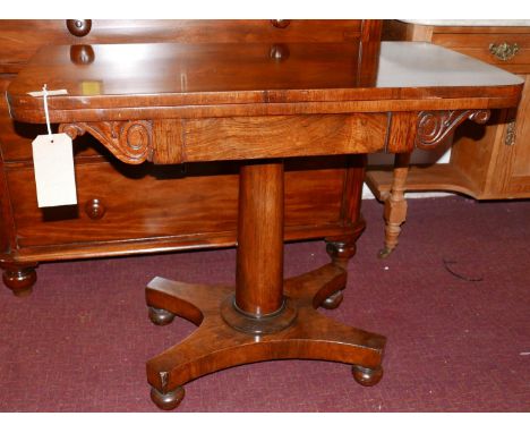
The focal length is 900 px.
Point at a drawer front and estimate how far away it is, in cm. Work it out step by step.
Location: (165, 201)
Edge pixels: (14, 212), (342, 189)
Size in the image = √((342 − 14)² + (212 − 189)²) = 329 px
Real size ≈ 82.8 cm
Distance = focal length × real size / size in the image = 900 × 82.8 / 329 = 226.5 cm
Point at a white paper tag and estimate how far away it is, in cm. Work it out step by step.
Location: (54, 170)
Edge pixels: (51, 135), (58, 205)
Size in the image = √((58 − 51)² + (205 − 135)²) = 70 px
Real size ≈ 12.6 cm
Distance = focal length × real size / size in the image = 900 × 12.6 / 70 = 162.0 cm
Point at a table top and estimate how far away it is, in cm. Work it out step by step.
Location: (256, 78)
Edge pixels: (11, 83), (519, 78)
Size in the image = √((519 − 11)² + (83 − 78)²) = 508 px
Real size ≈ 95.1 cm
Distance = focal length × real size / size in the image = 900 × 95.1 / 508 = 168.5 cm
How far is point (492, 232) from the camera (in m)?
2.80
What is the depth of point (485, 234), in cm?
279.7
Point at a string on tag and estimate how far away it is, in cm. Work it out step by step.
Location: (45, 111)
Edge pixels: (44, 84), (52, 142)
Size in the image = √((52 − 44)² + (142 − 84)²) = 59 px
Real size ≈ 9.9 cm
Distance = focal length × real size / size in the image = 900 × 9.9 / 59 = 151.0 cm
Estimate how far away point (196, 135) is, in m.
1.64
